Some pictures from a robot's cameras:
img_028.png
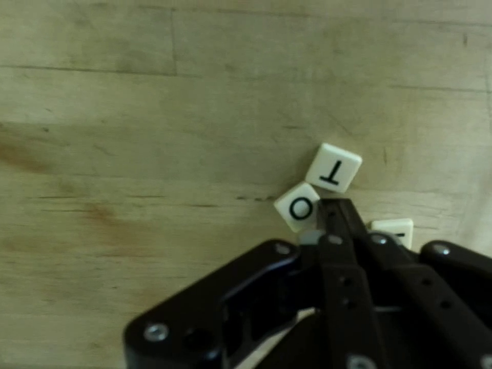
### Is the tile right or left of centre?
Right.

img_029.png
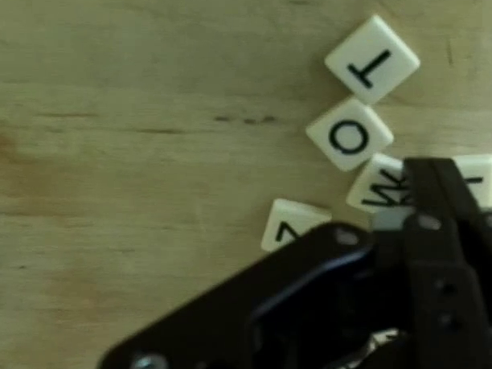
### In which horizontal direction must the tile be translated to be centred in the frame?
Left.

